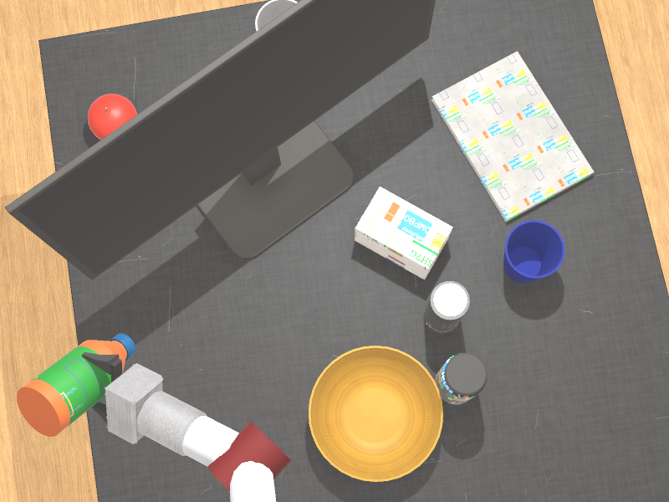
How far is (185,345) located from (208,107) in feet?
1.53

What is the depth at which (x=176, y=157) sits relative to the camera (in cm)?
125.1

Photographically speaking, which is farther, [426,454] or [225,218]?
[225,218]

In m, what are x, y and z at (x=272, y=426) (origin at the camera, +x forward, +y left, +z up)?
(1.505, 0.089, -0.252)

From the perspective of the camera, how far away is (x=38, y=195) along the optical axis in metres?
1.09

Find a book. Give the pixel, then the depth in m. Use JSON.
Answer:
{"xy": [512, 136], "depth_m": 1.579}

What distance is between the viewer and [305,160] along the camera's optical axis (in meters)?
1.58

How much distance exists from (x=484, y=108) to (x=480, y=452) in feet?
1.68

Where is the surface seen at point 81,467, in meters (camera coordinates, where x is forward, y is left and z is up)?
(2.229, 0.538, -0.460)

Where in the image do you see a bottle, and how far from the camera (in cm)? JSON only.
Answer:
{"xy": [69, 386], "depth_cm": 112.0}

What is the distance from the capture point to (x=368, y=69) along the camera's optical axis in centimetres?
143.7

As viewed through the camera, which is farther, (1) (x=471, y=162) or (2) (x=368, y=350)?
(1) (x=471, y=162)

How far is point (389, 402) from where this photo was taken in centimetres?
150.6

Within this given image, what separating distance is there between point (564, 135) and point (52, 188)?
81.1 cm

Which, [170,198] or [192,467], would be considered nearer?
[170,198]

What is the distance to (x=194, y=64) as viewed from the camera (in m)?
1.63

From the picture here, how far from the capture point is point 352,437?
1.50m

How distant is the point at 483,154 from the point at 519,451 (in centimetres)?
44.0

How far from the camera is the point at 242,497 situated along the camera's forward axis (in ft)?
3.34
